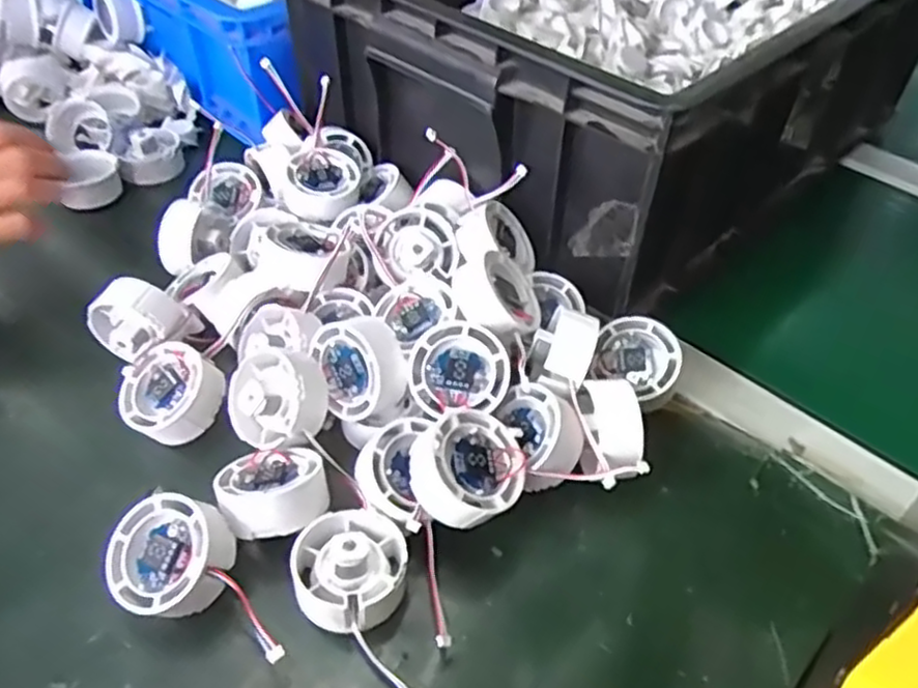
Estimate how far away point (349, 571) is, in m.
0.344
